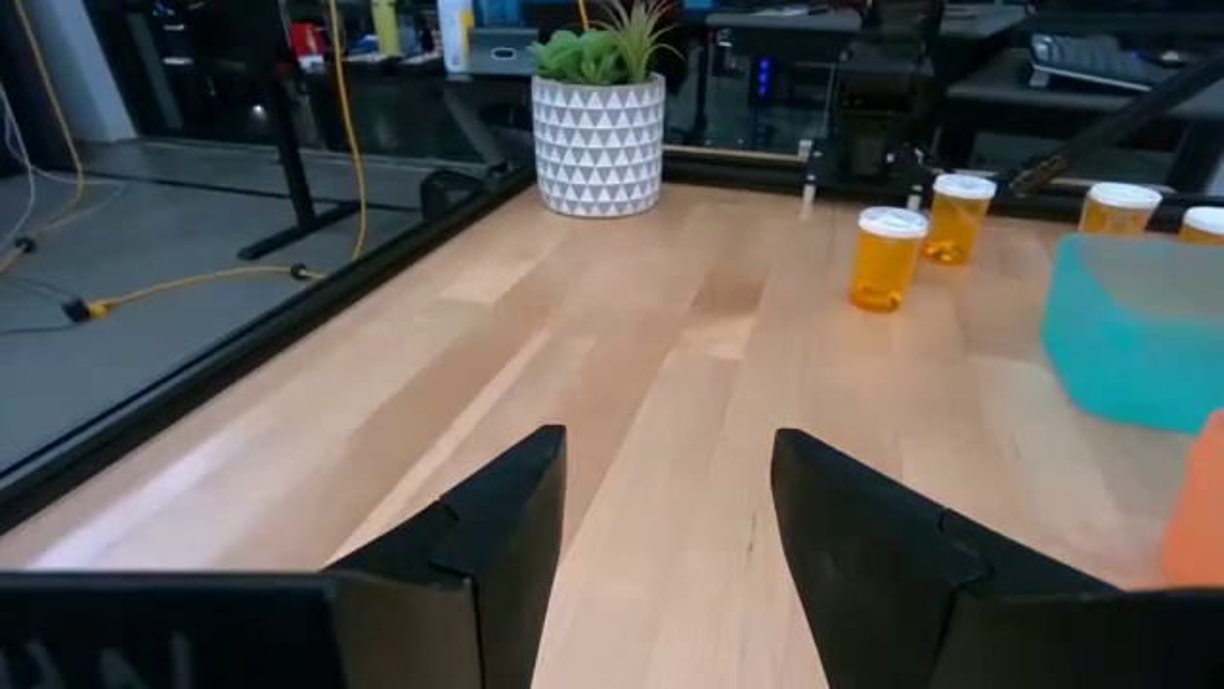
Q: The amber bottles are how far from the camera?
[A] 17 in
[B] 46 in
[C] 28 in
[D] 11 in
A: A
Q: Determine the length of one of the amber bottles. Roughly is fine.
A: 3 in
